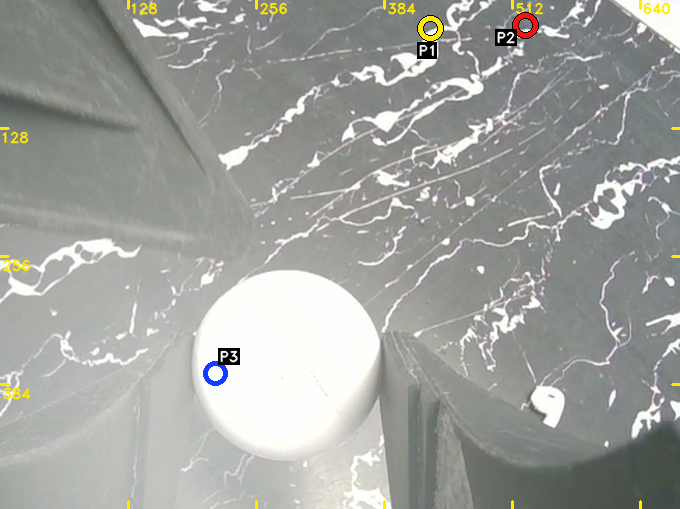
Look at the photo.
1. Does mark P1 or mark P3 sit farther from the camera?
mark P1
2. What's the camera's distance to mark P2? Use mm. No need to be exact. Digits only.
447
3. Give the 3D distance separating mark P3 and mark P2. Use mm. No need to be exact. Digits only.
418
